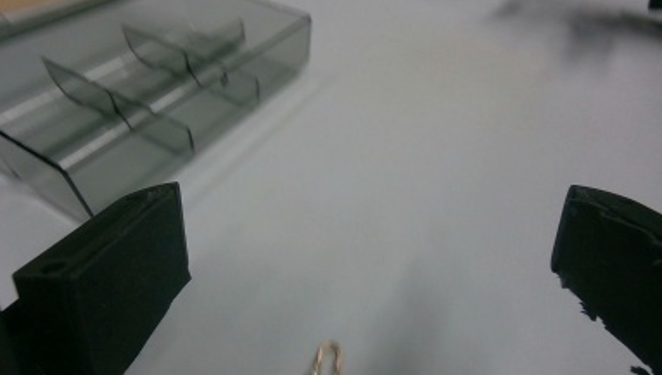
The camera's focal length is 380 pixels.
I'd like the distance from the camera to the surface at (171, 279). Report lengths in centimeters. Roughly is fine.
8
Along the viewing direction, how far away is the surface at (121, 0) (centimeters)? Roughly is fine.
26
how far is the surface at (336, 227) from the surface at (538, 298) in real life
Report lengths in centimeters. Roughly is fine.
10
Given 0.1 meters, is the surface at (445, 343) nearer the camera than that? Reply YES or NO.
NO
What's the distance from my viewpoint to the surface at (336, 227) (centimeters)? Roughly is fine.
20
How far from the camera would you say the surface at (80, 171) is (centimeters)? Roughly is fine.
15
